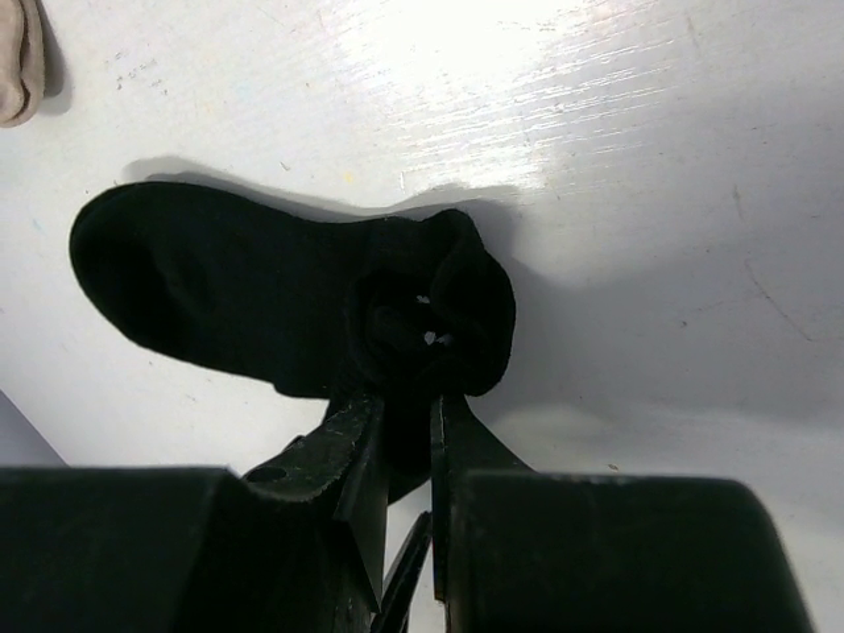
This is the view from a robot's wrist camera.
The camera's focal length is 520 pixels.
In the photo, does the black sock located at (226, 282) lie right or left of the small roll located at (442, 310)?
Left
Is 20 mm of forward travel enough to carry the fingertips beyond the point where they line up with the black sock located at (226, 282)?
No
